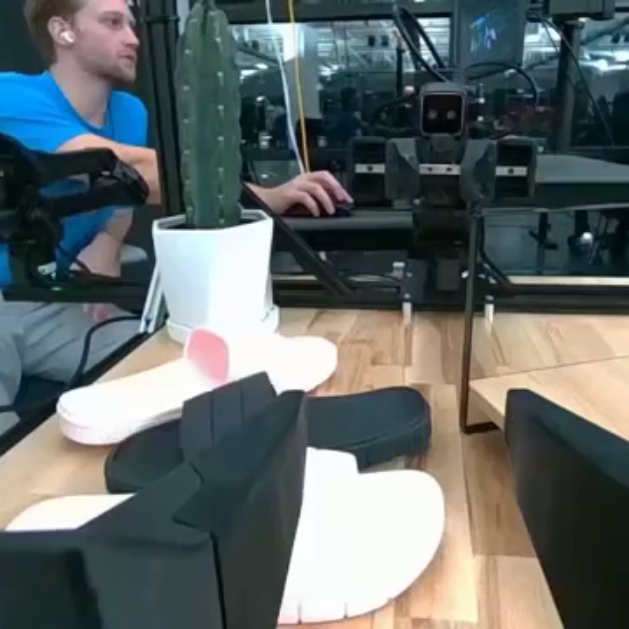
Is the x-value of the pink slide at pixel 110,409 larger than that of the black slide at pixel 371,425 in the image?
no
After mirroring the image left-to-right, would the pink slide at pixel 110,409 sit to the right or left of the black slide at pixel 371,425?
right
